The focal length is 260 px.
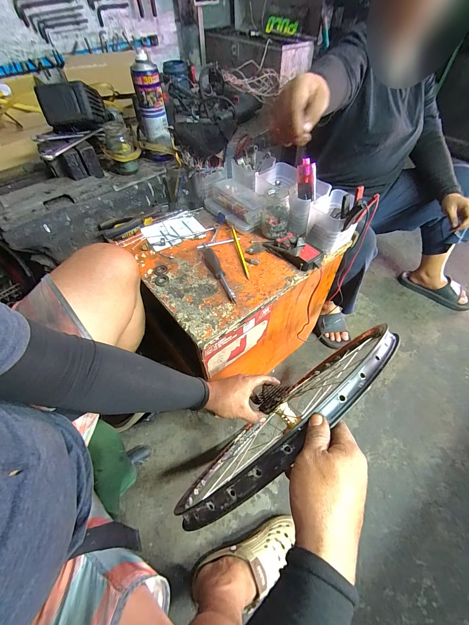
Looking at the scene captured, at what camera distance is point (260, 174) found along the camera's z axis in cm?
69.7

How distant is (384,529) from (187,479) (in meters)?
0.54

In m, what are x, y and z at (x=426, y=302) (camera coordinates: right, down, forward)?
(0.818, -0.045, 1.125)

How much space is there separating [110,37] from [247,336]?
124.1cm

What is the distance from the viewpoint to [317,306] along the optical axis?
83.1cm

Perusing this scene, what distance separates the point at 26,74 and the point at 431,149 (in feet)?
4.38

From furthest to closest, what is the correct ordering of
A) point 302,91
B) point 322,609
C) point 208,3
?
point 208,3, point 302,91, point 322,609

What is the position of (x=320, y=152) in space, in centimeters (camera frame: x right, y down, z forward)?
(26.9, -49.9, 82.1)

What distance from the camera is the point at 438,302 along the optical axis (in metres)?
1.12

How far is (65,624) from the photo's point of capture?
0.921ft

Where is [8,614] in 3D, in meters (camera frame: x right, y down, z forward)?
(-0.210, 0.281, 0.246)

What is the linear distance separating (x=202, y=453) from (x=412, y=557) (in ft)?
1.93

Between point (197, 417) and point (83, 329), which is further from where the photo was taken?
point (197, 417)

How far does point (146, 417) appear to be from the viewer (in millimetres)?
846

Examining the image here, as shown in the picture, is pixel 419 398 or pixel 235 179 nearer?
pixel 235 179

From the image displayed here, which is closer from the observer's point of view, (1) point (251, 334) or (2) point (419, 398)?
(1) point (251, 334)

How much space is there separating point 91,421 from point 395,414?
2.879 ft

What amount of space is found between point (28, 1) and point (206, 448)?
4.825ft

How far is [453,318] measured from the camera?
3.534 feet

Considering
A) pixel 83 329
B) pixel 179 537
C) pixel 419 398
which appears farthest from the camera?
pixel 419 398

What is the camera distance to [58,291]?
43.5 centimetres

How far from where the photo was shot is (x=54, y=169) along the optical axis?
24.24 inches

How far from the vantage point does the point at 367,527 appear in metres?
0.70
